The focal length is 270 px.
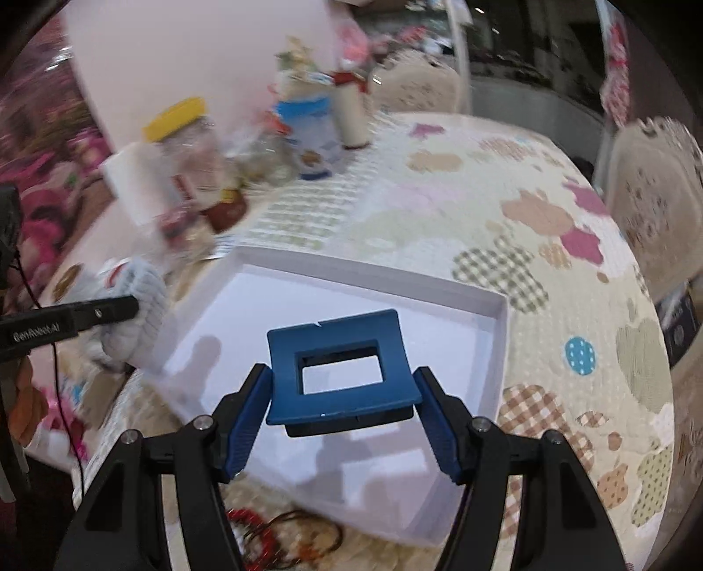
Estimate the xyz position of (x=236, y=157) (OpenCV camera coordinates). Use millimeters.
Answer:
(-223, -312, 498)

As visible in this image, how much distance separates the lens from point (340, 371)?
230 millimetres

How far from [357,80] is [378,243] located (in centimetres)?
40.0

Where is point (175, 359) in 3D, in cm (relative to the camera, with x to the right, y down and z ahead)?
(-20.0, 7.2, 28.2)

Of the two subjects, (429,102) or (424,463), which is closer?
(424,463)

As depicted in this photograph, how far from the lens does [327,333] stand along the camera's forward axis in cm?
11.9

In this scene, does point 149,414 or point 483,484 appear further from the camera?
point 149,414

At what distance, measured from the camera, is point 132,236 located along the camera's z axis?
1.301 ft

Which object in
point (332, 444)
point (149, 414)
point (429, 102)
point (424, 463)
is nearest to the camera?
point (424, 463)

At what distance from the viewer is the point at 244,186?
54.6 centimetres

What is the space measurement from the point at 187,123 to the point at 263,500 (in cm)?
50.4

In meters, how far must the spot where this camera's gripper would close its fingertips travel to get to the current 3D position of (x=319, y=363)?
0.01

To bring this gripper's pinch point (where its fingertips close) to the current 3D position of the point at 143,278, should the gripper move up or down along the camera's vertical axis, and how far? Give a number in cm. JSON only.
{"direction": "up", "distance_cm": 5.4}

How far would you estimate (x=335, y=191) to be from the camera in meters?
0.44

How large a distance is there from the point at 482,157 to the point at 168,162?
593mm

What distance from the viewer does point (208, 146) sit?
1.164 feet

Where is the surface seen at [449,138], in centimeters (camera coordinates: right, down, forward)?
(26.2, -38.4, 51.3)

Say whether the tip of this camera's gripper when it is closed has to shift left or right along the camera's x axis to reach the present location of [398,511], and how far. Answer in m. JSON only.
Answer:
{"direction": "right", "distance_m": 0.042}

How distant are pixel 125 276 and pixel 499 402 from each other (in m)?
0.30

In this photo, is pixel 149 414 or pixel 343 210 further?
pixel 343 210

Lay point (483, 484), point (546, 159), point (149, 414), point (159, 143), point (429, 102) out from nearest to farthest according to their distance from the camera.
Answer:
1. point (483, 484)
2. point (149, 414)
3. point (159, 143)
4. point (546, 159)
5. point (429, 102)

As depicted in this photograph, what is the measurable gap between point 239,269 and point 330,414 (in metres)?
0.31

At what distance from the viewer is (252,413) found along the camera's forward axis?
0.265 ft

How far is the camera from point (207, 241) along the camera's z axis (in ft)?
1.28

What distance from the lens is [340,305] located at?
0.910 ft

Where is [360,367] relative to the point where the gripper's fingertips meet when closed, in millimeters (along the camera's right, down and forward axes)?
(18, 22, 99)

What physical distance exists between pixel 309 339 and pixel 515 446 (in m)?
0.09
